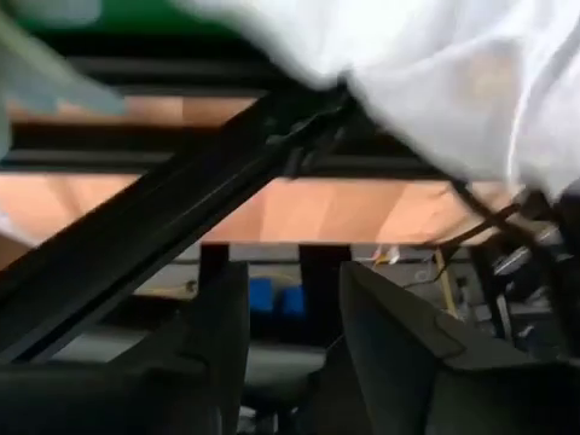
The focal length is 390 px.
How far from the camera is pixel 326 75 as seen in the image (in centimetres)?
14.8

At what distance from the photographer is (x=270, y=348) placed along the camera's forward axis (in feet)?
1.260

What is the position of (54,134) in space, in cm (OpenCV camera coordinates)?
(-12.1, -4.3, 19.0)

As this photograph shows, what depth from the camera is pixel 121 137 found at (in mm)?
196

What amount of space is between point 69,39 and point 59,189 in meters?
0.117

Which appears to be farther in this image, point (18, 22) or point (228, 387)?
point (18, 22)

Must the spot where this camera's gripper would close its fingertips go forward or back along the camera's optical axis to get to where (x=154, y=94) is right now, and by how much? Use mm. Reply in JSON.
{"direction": "forward", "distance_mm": 52}

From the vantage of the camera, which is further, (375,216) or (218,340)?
(375,216)

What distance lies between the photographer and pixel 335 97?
0.146m

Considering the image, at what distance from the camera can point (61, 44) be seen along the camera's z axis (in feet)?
0.498

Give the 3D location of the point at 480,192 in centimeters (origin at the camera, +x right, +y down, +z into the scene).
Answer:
(11.5, -1.5, 24.6)

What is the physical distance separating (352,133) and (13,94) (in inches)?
5.63

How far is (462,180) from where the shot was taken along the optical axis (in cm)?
22.8

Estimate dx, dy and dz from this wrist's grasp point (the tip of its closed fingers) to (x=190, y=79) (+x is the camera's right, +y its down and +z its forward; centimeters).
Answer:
(-4.3, -7.7, 5.0)

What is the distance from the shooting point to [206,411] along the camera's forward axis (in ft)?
0.175

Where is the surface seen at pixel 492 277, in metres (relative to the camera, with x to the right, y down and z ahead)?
(0.178, 0.053, 0.357)

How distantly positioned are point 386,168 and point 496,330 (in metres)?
0.227

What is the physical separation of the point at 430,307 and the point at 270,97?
9.5cm

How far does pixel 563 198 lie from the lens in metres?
0.198

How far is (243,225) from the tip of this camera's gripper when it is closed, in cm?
19.6

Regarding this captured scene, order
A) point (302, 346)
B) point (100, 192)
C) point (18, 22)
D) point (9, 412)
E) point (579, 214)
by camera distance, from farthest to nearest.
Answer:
point (302, 346) → point (100, 192) → point (579, 214) → point (18, 22) → point (9, 412)

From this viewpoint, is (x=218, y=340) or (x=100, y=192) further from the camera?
(x=100, y=192)

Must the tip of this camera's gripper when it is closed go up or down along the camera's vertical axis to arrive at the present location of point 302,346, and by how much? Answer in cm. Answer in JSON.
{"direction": "down", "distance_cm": 11.0}

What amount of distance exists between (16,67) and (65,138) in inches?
1.98

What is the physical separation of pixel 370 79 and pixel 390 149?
0.066 m

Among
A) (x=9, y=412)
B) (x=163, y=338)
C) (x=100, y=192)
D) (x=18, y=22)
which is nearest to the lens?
(x=9, y=412)

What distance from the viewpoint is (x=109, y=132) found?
0.644ft
